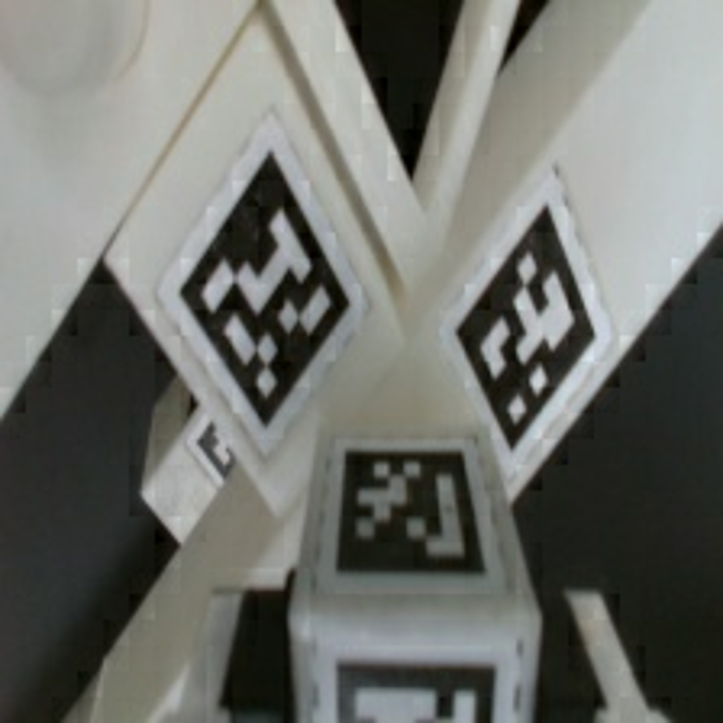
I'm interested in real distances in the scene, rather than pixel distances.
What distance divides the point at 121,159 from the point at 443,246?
56 mm

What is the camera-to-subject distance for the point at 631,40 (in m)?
0.085

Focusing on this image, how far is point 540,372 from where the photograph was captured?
0.096 meters

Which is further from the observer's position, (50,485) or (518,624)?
(50,485)

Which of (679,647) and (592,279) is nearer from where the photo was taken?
(592,279)

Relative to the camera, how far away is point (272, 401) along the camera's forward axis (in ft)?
0.301

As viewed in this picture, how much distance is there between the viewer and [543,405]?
98 millimetres

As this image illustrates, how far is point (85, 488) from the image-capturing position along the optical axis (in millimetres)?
186

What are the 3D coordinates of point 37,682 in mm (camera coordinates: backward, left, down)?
(-204, 132, 74)

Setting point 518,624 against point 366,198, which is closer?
point 518,624

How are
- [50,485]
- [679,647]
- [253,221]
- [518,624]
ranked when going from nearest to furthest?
[518,624] → [253,221] → [50,485] → [679,647]

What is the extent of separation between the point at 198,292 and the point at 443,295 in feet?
0.139

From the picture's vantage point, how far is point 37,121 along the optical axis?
0.251 feet

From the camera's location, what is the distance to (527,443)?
9.9cm

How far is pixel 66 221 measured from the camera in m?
0.081

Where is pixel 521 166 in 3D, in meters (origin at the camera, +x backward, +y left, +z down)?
(-0.090, -0.027, -0.019)

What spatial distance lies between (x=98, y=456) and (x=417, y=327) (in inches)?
5.55

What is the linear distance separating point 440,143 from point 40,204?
0.222 feet

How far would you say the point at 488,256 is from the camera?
0.296 feet

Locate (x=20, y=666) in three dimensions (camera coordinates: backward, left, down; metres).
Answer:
(-0.202, 0.137, 0.070)

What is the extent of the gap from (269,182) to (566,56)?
0.057 metres

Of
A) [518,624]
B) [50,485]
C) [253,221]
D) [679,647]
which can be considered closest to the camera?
[518,624]

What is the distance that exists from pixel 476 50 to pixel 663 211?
37mm
